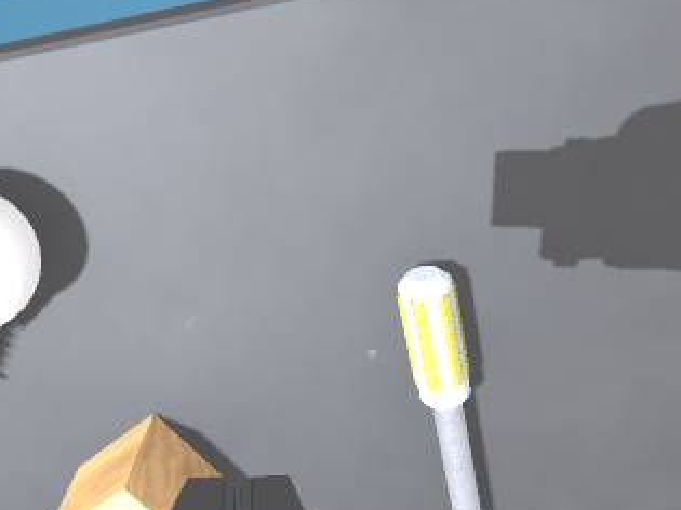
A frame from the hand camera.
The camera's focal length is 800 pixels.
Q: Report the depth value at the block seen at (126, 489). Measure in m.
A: 0.241
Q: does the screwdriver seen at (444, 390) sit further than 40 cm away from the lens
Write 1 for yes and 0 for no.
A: 0
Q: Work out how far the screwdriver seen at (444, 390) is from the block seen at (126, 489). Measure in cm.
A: 10.4
